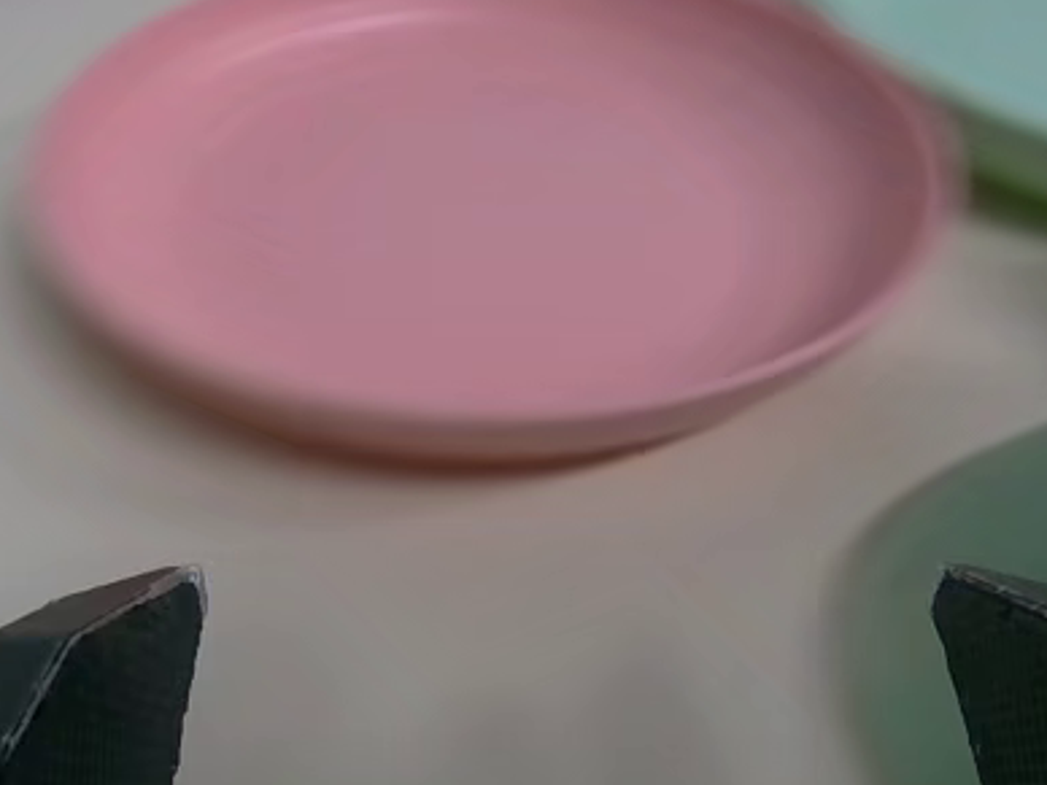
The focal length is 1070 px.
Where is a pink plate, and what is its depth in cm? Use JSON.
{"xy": [476, 195], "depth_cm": 25.6}
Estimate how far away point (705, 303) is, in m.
0.227
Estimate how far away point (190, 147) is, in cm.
26.0
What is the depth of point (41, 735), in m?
0.069
